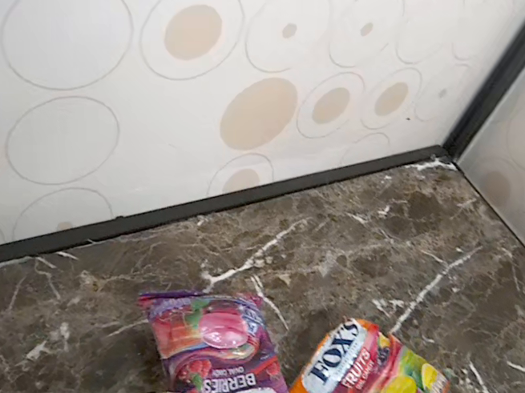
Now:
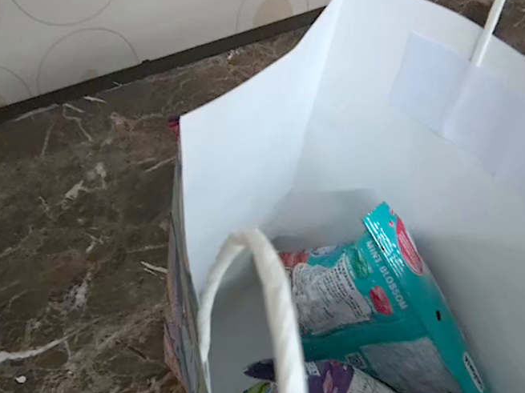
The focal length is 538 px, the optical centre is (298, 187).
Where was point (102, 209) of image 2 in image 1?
[62, 373]
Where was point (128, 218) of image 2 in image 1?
[86, 385]
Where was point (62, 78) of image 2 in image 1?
[37, 227]
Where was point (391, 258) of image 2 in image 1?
out of view
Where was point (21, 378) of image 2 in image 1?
out of view
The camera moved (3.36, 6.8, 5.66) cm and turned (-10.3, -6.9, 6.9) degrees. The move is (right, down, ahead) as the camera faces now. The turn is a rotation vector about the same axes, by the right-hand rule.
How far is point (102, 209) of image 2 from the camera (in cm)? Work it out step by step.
Same point in image 1: (62, 373)
Lens distortion: small, but non-square pixels can throw off triangulation
Estimated depth ≈ 46.0 cm
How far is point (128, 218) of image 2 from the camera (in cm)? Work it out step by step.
Same point in image 1: (86, 385)
Lens distortion: small, but non-square pixels can throw off triangulation
Estimated depth ≈ 46.0 cm
